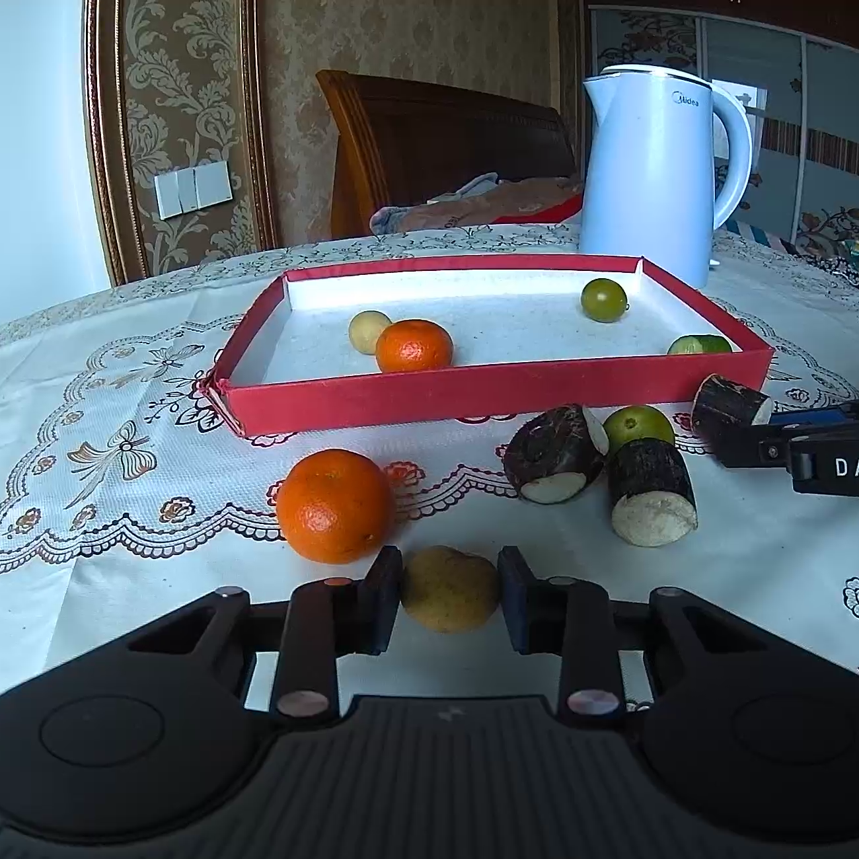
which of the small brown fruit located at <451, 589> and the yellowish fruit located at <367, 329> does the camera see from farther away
the yellowish fruit
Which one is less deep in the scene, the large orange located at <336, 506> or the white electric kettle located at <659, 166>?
the large orange
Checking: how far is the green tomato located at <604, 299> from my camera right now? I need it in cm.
about 34.2cm
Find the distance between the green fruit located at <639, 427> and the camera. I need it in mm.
about 197mm
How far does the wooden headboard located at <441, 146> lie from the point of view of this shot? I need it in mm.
about 1392mm
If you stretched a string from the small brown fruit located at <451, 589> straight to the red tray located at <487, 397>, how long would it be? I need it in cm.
about 13.1cm
